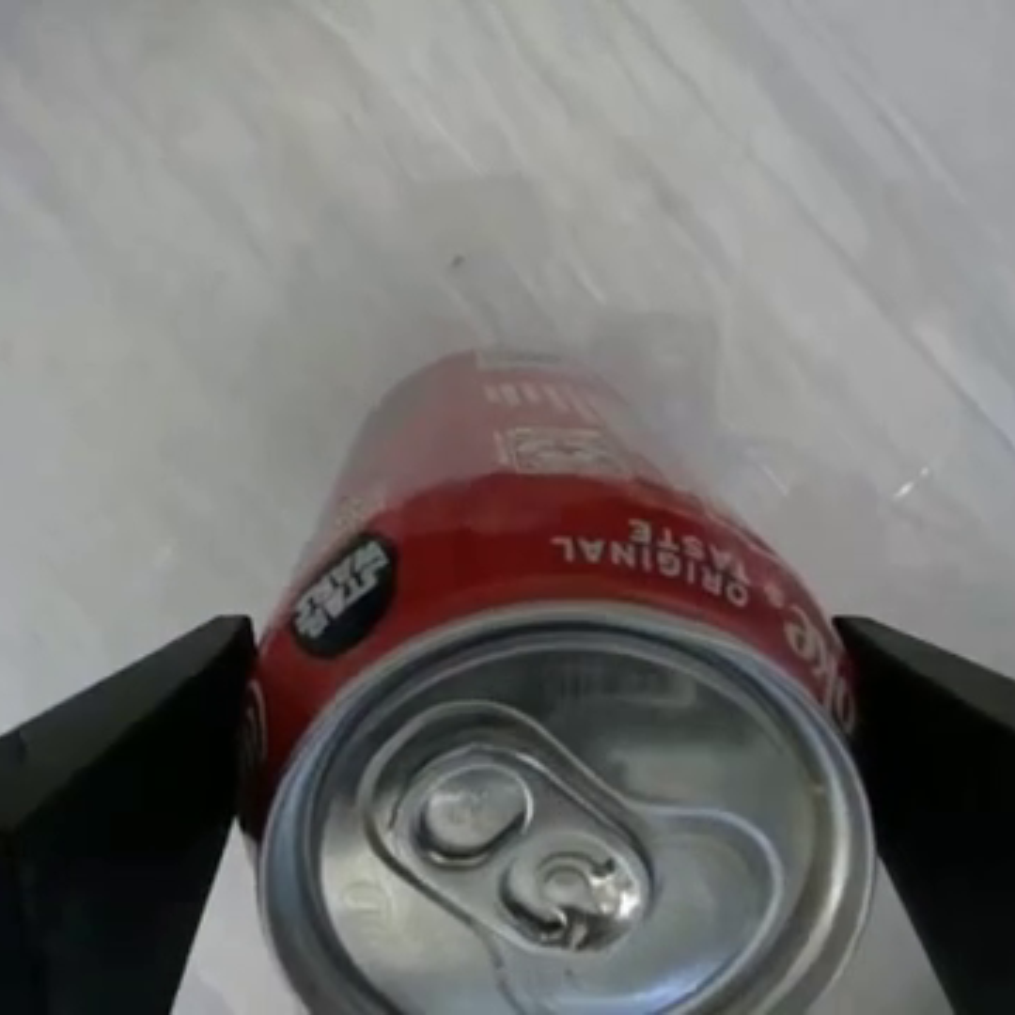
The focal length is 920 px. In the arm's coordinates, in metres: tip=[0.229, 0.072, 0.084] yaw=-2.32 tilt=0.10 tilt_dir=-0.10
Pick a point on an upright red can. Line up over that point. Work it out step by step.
Upright red can: pixel (559, 703)
Going straight down, the gripper lands at: (560, 665)
Gap right in the image ≈ -0.001 m
Gap up in the image ≈ 0.009 m (as if seen from straight overhead; perspective puts the point's pixel below the landing spot)
Image right, in the arm's axes = (cos(yaw), sin(yaw)) = (cos(-2.32), sin(-2.32)) = (-0.681, -0.732)
Image up, in the arm's axes = (-sin(yaw), cos(yaw)) = (0.732, -0.681)
Move = gap right * image right + gap up * image up = -0.001 * (-0.681, -0.732) + 0.009 * (0.732, -0.681) = (0.007, -0.005) m
Target = tip + move = (0.229, 0.072) + (0.007, -0.005) = (0.236, 0.067) m
Length of the move = sqrt(0.007^2 + (-0.005)^2) = 0.009 m
Lined up before moving (within 0.02 m)? 0.009 < 0.02, so yes
